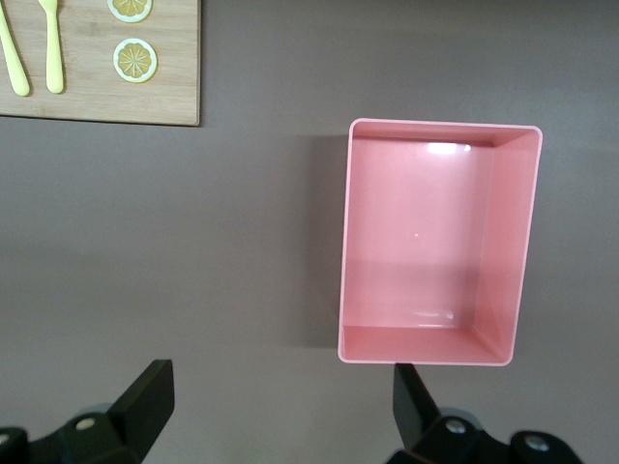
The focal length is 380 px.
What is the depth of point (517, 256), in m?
0.50
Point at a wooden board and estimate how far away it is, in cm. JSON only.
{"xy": [96, 96], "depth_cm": 52.7}
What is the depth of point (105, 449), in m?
0.09
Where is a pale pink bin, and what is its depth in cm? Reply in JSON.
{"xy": [508, 242], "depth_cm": 52.2}
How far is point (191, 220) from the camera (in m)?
0.57
